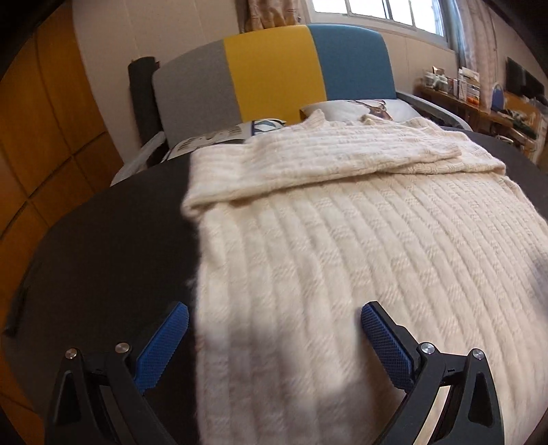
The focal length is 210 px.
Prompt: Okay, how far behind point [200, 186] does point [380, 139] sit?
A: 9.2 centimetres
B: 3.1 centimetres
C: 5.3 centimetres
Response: B

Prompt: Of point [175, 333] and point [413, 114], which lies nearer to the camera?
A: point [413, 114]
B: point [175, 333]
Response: B

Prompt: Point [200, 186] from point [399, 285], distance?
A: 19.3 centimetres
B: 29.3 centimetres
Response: A

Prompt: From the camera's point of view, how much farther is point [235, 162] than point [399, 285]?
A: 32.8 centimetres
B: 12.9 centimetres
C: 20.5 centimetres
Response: B

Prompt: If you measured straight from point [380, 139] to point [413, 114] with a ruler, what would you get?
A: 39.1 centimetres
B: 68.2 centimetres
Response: B

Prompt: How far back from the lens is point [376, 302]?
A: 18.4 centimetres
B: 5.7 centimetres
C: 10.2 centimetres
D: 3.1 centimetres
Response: C

